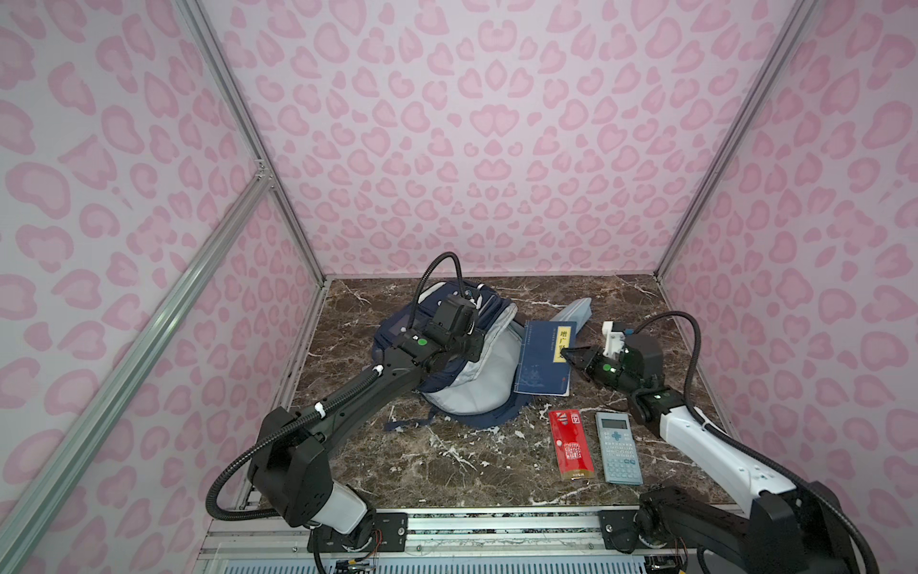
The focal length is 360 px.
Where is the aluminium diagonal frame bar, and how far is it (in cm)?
(137, 352), 57.7 cm
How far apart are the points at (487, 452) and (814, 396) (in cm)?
69.3
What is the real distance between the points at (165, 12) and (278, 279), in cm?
59.8
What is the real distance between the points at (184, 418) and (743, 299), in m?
1.307
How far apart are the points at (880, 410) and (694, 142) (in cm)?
68.7
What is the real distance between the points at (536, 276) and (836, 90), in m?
0.786
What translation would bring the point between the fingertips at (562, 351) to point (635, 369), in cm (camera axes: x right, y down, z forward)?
9.0, 1.1, -17.6
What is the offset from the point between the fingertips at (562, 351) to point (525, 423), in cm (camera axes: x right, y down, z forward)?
-7.8, 18.9, 6.4
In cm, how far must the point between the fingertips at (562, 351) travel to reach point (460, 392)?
28.4
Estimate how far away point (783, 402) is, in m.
0.806
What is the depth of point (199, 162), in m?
0.745
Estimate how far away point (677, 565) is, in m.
0.732
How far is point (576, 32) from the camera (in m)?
0.758
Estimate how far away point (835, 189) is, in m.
0.681
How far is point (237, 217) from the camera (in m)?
0.808
